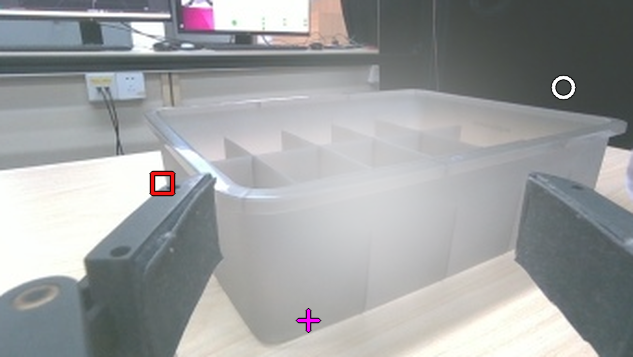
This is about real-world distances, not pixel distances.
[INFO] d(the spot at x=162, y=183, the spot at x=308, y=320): 0.260m.
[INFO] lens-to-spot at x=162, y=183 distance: 0.396m.
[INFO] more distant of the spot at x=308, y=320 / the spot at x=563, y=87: The spot at x=563, y=87.
